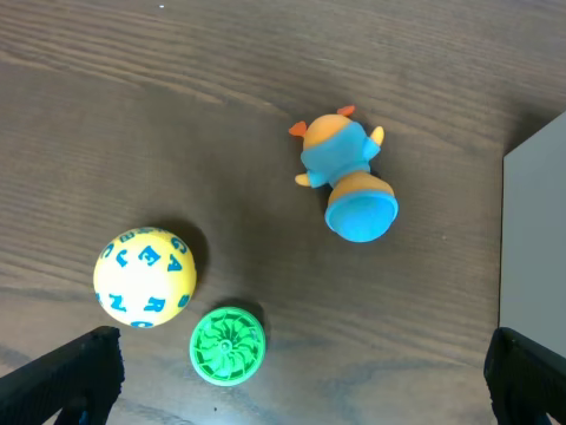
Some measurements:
Current distance from fingertips to the yellow lettered ball?
168 millimetres
Current distance from fingertips to the green disc?
180 millimetres
Current distance from fingertips to the blue toy?
212 millimetres
